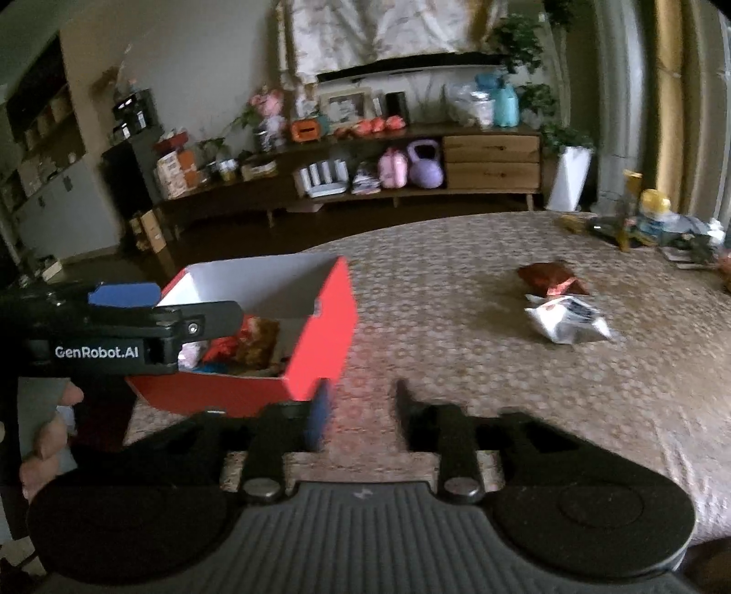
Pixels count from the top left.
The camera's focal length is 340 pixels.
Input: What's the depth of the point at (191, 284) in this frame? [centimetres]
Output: Depth: 52.3 centimetres.
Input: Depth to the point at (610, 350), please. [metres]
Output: It's roughly 0.357 metres from the lens.
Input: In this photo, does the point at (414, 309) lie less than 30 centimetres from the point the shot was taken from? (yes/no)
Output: no
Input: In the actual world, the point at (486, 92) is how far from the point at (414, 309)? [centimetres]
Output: That's roughly 155.2 centimetres.
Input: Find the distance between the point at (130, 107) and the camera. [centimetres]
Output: About 183.9 centimetres.
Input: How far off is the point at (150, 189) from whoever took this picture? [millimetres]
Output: Estimated at 2062 millimetres.
